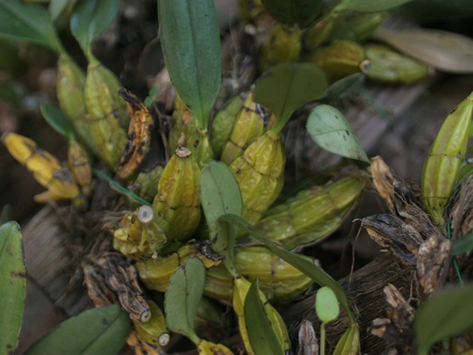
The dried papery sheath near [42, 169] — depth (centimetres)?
43.0 cm
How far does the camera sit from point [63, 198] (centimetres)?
44.0 cm
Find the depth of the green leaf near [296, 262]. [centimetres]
35.9 cm
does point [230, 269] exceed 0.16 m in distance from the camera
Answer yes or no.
yes
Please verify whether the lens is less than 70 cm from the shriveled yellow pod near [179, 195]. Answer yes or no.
yes
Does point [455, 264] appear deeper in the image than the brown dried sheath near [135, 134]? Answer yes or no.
no
